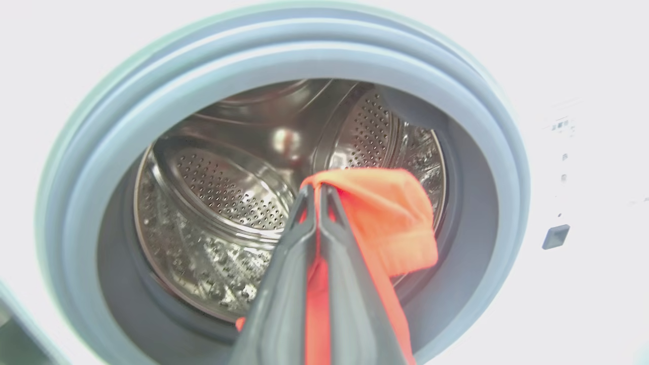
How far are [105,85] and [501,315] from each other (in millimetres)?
353

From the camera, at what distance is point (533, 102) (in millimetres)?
147

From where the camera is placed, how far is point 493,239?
220 millimetres

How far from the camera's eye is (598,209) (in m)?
0.196

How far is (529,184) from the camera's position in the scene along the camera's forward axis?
17.4 cm

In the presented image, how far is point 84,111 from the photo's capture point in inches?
4.65

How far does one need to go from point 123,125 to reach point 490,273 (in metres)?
0.293

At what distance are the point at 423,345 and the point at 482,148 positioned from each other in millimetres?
208

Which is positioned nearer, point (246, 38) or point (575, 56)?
point (246, 38)

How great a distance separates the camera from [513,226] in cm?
19.8

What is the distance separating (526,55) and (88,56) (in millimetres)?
220

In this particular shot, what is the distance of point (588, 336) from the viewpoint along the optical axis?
0.252 m

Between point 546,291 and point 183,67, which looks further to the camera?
point 546,291

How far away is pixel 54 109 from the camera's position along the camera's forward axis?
0.382 ft

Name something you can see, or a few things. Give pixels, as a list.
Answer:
- drum (213, 202)

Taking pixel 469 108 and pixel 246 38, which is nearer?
pixel 246 38

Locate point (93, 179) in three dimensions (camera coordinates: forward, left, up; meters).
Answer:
(0.126, 0.118, -0.002)

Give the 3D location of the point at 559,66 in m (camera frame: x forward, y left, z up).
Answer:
(0.140, -0.138, 0.064)
